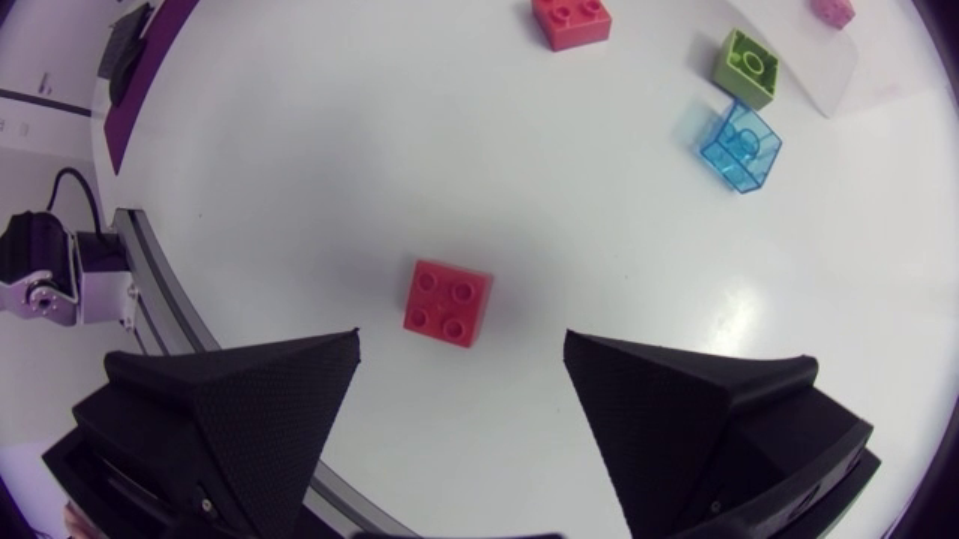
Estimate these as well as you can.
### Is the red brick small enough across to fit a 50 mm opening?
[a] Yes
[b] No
[a] Yes

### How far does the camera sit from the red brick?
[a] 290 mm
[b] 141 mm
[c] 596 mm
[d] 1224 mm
[b] 141 mm

